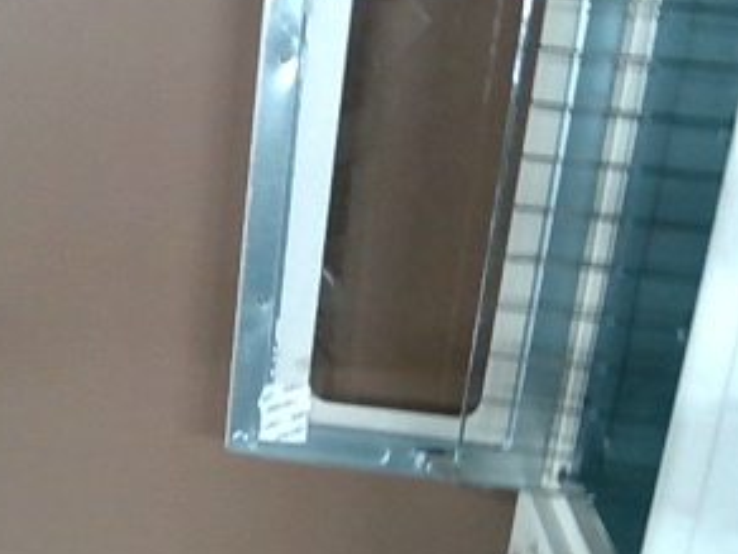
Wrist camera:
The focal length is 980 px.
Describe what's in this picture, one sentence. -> A blurry close view of what looks like a small oven with its windowed door open over a plain brown surface, with a wire rack visible inside.
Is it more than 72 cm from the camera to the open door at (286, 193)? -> No.
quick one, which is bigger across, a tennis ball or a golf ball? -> A tennis ball
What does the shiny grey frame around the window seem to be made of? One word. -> Metal
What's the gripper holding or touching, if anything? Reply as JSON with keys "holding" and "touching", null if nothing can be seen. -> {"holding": null, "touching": null}
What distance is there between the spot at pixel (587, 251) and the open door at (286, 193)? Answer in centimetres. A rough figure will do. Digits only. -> 15
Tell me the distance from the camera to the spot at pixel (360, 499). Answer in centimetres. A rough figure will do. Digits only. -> 56
